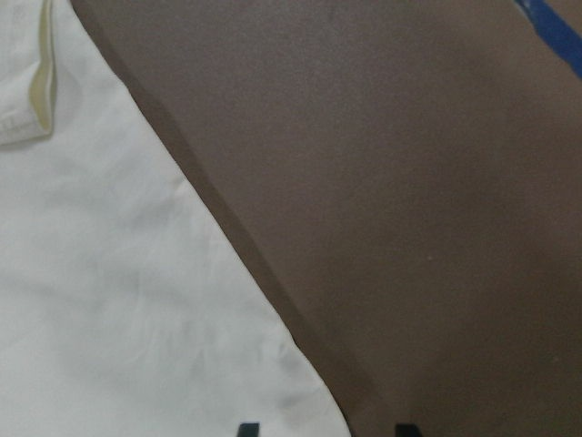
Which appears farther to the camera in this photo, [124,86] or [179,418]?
[124,86]

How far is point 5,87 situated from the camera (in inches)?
8.31

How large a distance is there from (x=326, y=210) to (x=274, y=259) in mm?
30

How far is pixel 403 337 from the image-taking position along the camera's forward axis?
6.18 inches

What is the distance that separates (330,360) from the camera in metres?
0.163

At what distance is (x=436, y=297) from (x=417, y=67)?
0.089 metres

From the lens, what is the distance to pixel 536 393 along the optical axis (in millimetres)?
144

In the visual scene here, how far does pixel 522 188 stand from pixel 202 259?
0.420 ft

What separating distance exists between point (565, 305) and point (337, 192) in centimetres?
8.9

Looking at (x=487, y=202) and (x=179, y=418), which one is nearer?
(x=487, y=202)

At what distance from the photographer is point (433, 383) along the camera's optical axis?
0.500 ft

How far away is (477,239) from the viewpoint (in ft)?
0.505

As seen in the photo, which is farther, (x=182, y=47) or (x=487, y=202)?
(x=182, y=47)

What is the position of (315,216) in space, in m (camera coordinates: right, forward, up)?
(0.009, 0.170, 0.000)

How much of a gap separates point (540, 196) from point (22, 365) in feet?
0.768

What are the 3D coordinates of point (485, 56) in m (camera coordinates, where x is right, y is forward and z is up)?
(0.074, 0.160, 0.061)

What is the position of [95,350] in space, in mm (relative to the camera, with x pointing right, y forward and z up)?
(-88, 188, -60)

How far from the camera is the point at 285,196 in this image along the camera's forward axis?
174 mm

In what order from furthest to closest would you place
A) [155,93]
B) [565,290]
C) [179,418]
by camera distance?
1. [155,93]
2. [179,418]
3. [565,290]

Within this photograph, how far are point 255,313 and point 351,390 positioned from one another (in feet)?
0.156

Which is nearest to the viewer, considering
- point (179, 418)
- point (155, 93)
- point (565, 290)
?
point (565, 290)

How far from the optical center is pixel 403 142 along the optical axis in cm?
16.5

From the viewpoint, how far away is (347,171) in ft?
0.554
